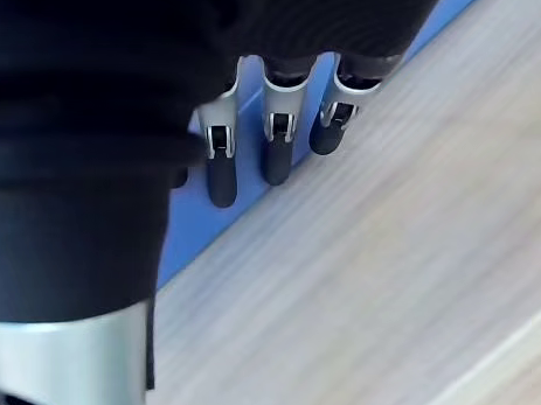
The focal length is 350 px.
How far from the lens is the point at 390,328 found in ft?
0.425

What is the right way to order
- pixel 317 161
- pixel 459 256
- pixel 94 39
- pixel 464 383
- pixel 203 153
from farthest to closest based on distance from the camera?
pixel 317 161, pixel 459 256, pixel 464 383, pixel 203 153, pixel 94 39

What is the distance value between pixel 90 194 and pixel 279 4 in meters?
0.043

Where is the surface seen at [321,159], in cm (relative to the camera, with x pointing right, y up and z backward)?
(2.8, 2.3, -20.4)

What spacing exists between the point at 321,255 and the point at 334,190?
0.036 m

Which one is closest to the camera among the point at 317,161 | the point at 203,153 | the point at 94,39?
the point at 94,39

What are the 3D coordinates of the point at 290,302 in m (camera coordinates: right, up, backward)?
(0.009, -0.047, -0.163)

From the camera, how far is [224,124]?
0.136 metres

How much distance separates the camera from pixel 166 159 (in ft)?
0.180

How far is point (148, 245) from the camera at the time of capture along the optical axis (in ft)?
0.188

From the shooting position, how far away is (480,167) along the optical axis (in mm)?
148

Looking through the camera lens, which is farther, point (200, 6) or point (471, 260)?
point (471, 260)

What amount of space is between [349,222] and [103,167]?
13.8cm

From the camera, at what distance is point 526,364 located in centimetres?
10.9

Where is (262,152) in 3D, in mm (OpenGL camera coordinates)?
(-4, 25, -179)

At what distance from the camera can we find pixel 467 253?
0.428 ft

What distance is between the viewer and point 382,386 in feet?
0.393

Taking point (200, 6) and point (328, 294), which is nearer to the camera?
point (200, 6)

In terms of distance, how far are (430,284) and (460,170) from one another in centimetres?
5.0

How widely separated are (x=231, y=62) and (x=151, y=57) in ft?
0.064

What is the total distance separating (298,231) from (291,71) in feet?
0.282

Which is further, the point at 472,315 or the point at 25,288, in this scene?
the point at 472,315

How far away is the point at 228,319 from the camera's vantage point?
17.9cm
